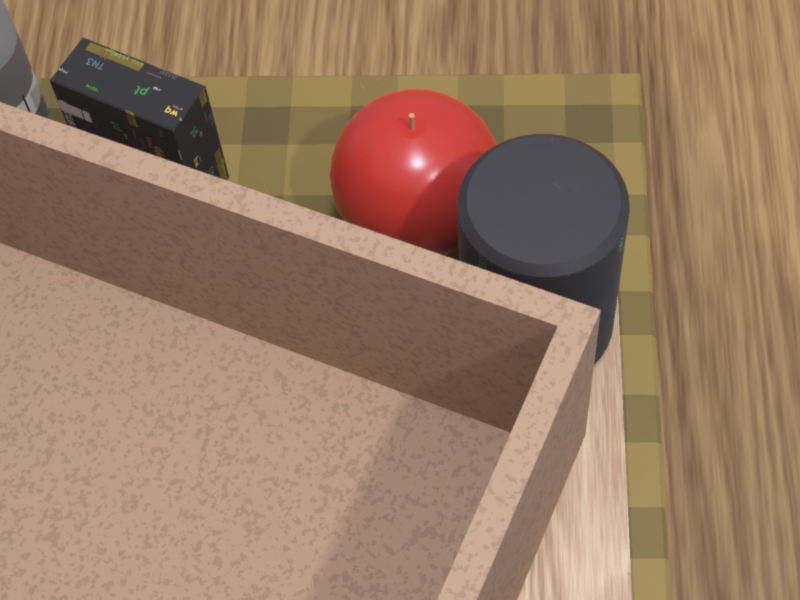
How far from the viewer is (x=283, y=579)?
2.292 feet

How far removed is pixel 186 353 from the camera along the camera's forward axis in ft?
2.490

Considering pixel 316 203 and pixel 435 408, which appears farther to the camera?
pixel 316 203

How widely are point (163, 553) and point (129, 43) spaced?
1031 millimetres

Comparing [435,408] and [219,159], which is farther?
[219,159]

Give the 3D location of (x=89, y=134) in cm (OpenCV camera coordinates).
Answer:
(-13.7, -7.3, 68.3)

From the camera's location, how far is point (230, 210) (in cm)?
65.9

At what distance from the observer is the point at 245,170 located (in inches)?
32.12

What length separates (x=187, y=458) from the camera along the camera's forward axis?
73.1 cm

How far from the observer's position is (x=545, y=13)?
64.45 inches

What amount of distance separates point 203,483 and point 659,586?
0.214 metres

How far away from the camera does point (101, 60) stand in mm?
756

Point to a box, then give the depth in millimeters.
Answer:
(139, 107), 741 millimeters

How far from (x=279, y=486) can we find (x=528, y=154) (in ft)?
0.632

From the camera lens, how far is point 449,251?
0.753 m

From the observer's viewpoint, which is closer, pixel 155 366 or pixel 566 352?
pixel 566 352

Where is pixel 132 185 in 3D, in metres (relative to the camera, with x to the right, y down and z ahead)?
(-0.117, -0.050, 0.677)

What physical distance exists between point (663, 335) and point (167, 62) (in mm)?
596
